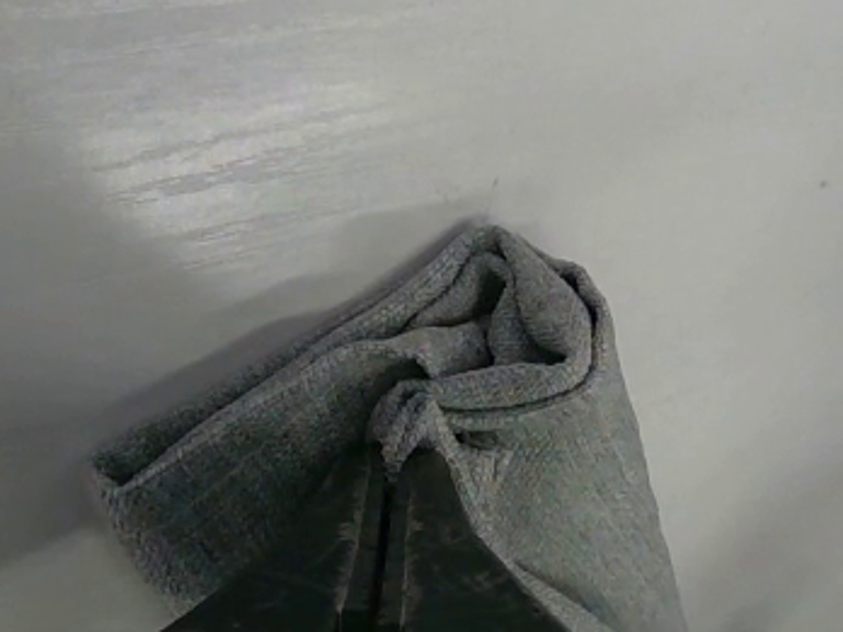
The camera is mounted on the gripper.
* **camera range to the grey cloth near (483, 359) (inches):** 6.0
* **left/right shift for the grey cloth near (483, 359) (inches; positive means left):** -0.6
